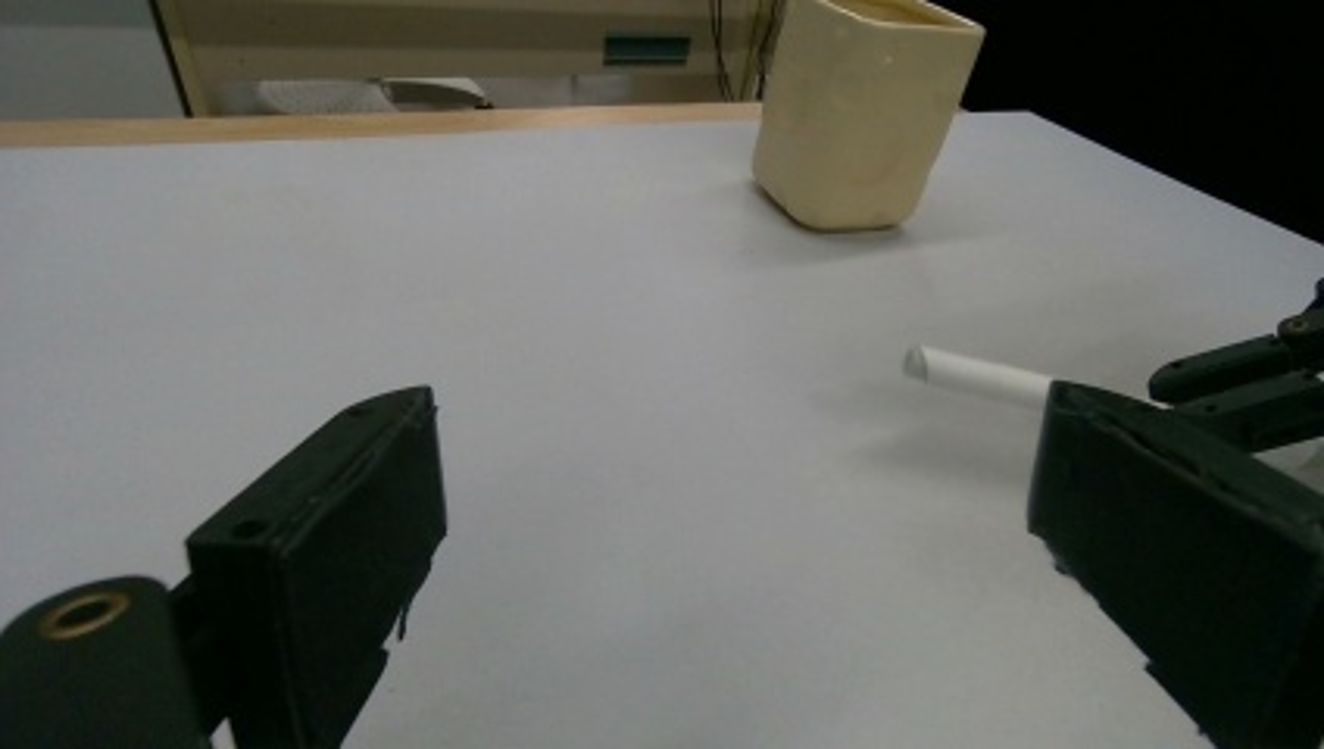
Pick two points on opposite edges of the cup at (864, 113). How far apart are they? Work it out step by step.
Physical size ≈ 9.4 cm
Edge pixels: (769, 87), (943, 135)
Size in the image = √((943 − 769)² + (135 − 87)²) = 180 px
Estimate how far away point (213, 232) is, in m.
0.295
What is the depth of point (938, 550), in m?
0.211
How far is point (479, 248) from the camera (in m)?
0.315
